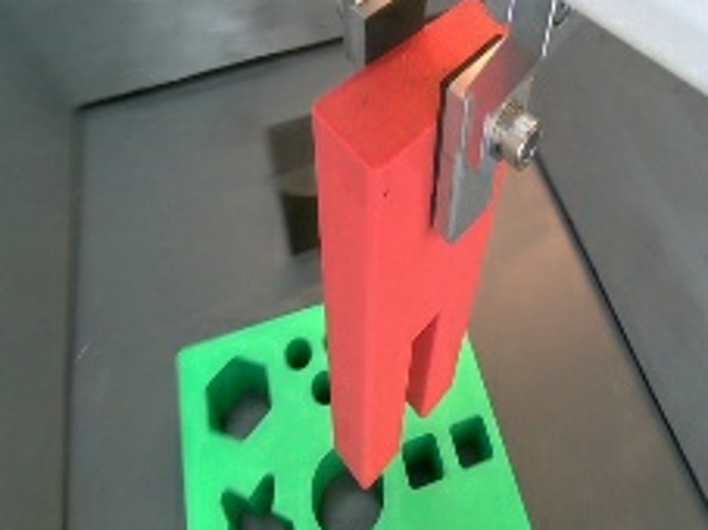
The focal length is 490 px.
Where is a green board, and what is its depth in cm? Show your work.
Location: (447, 515)
Edges: (185, 498), (512, 481)
Size in pixels = sqrt((512 - 185)^2 + (498 - 481)^2) = 327 px
True size ≈ 23.5 cm
Distance = focal length * true size / size in pixels = 490 * 23.5 / 327 = 35.2 cm
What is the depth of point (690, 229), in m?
0.438
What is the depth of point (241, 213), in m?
0.514
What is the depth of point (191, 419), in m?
0.370
